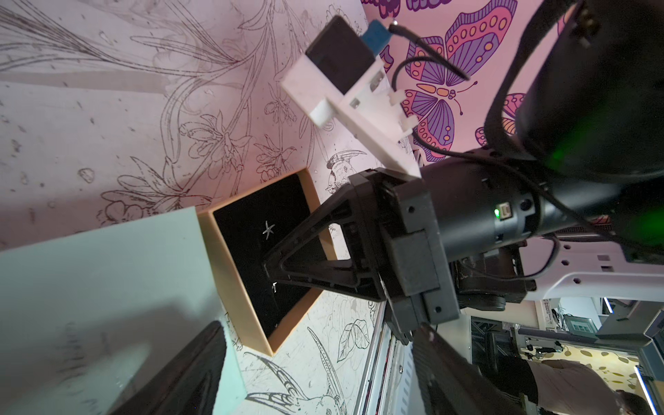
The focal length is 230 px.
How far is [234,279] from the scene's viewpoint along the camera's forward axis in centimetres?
13.0

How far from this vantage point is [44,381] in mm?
69

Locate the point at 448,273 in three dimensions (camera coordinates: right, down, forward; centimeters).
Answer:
(5.8, 2.9, 10.5)

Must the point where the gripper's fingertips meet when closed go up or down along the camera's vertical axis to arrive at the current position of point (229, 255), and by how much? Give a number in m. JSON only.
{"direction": "up", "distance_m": 0.025}

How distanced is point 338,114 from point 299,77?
0.027 m

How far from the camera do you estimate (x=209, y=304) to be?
11.0 cm

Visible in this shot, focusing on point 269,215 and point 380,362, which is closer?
point 269,215

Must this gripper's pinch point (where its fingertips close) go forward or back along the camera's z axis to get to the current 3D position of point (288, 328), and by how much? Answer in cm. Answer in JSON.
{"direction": "forward", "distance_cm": 6.3}

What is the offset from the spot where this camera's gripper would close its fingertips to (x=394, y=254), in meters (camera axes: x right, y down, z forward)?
(0.033, -0.029, 0.010)

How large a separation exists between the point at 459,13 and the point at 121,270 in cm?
54.2

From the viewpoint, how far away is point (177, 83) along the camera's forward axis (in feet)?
0.484

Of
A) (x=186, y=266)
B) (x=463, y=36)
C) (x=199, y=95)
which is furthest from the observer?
(x=463, y=36)

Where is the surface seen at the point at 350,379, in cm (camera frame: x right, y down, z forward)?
(3.1, 17.1, 24.1)

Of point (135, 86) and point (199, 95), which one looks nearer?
point (135, 86)

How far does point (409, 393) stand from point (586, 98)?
39.3cm

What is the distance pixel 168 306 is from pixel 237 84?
6.09 inches

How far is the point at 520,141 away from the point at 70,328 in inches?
7.56

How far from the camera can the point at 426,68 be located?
0.470 metres

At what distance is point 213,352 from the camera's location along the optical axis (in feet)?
0.277

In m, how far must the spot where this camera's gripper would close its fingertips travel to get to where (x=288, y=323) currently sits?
0.074

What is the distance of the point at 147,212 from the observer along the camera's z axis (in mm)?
126

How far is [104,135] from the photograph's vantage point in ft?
0.380

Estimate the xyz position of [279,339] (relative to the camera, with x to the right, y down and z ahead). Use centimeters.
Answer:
(-2.7, 8.2, 15.2)

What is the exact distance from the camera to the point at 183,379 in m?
0.067

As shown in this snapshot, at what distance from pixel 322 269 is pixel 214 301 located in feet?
0.227

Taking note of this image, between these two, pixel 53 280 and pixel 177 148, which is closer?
pixel 53 280

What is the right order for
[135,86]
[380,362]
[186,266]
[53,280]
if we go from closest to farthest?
[53,280], [186,266], [135,86], [380,362]
